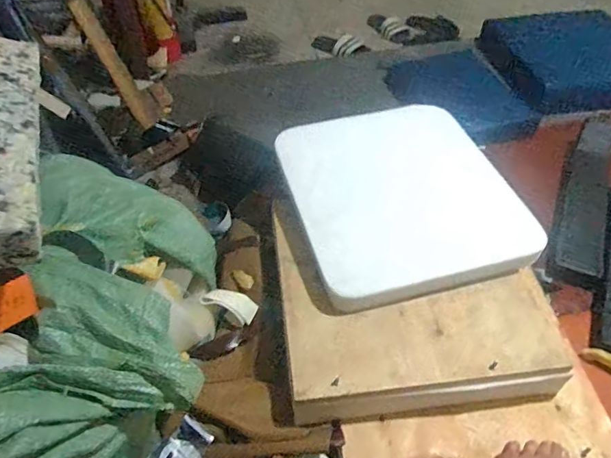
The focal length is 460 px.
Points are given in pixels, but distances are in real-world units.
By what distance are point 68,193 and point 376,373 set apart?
62.4 centimetres

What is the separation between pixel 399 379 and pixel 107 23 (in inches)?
68.25

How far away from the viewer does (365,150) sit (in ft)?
3.400

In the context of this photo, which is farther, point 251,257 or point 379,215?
point 251,257

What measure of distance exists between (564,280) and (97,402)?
3.338ft

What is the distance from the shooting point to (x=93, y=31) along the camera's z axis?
1.242 metres

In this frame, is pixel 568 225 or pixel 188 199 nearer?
pixel 568 225

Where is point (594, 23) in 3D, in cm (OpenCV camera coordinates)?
(115.4, -82.0, 187.4)

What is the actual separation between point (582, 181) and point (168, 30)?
1.627 metres

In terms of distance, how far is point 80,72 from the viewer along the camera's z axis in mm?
1653

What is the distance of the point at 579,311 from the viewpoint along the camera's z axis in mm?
1049

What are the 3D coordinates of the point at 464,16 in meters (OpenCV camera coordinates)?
(0.857, -1.150, 2.531)

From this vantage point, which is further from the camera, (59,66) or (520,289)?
(59,66)

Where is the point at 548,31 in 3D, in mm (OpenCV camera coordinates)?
(967, -784, 1864)

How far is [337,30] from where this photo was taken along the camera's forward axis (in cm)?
214.5

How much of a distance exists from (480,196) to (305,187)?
372 millimetres

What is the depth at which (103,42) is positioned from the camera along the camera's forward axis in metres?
1.295

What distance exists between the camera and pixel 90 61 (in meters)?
1.689

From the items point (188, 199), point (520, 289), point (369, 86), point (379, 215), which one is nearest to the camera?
point (520, 289)

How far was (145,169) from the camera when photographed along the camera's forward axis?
1401 mm

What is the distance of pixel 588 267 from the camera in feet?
3.503

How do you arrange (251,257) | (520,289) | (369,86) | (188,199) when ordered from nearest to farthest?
(520,289) < (251,257) < (188,199) < (369,86)

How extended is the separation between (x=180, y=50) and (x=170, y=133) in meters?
0.745
